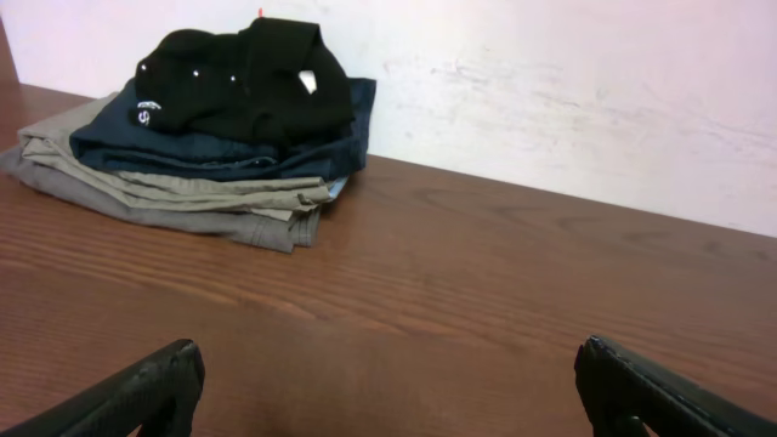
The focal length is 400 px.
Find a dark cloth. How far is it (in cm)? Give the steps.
Location: (222, 83)
Edge pixels: (137, 71), (347, 87)
Size in the image = √((347 - 137)² + (87 - 71)²) = 211 px
Real size ≈ 21.9 cm
Depth = focal length × real size / size in the image = 400 × 21.9 / 211 = 41.5 cm
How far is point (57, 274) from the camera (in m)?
0.30
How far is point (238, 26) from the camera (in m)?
0.52
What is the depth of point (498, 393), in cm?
28.9
